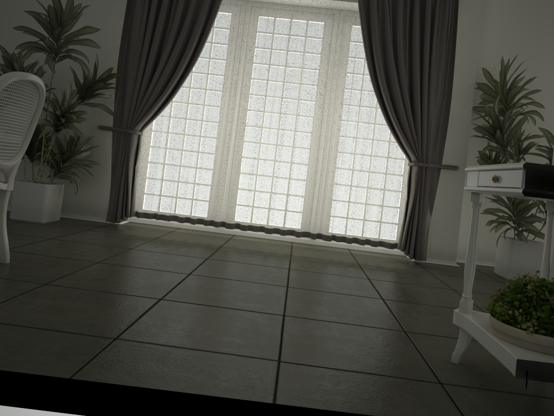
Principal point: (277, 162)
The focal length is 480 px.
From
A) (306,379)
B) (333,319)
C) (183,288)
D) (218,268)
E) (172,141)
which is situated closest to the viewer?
(306,379)

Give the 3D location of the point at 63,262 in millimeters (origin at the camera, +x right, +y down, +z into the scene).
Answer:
(-1296, 604, 2901)

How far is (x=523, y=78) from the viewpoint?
502cm

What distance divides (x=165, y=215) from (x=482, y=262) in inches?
130

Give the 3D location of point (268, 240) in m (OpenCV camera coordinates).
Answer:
(-0.09, 0.80, 4.95)

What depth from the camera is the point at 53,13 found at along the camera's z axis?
4055mm

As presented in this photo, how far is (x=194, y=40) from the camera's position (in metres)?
4.61

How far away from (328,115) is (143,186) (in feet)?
6.44

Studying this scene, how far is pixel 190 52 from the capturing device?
4.60 metres

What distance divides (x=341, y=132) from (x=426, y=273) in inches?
60.5

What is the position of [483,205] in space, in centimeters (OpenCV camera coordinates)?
(216, 44, 499)

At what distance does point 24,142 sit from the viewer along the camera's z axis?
273 cm

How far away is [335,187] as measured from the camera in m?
4.67

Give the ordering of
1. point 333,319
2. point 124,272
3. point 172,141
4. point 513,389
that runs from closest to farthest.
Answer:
point 513,389, point 333,319, point 124,272, point 172,141

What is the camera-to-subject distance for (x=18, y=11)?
4991 mm

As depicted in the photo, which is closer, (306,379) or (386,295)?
(306,379)

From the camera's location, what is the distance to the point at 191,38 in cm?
461

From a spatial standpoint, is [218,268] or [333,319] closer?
[333,319]

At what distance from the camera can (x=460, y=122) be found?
4736mm

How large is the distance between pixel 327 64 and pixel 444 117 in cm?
124

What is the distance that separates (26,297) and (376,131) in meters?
3.44

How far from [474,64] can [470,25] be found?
1.29 feet

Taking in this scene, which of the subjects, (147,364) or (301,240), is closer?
(147,364)
